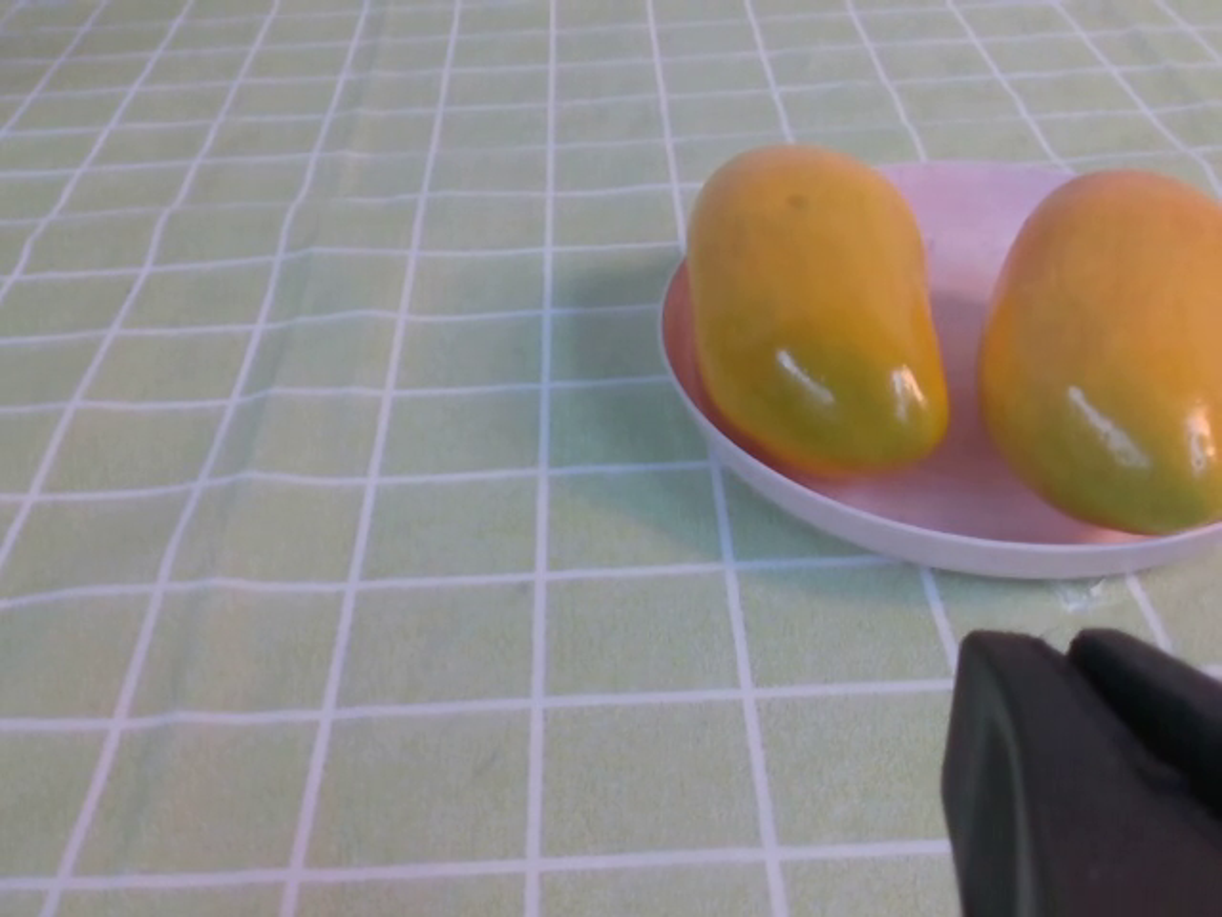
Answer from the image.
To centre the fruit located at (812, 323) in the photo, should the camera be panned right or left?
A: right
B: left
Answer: A
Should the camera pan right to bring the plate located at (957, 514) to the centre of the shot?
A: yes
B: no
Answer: A
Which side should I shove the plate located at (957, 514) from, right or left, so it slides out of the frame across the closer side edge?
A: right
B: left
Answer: B
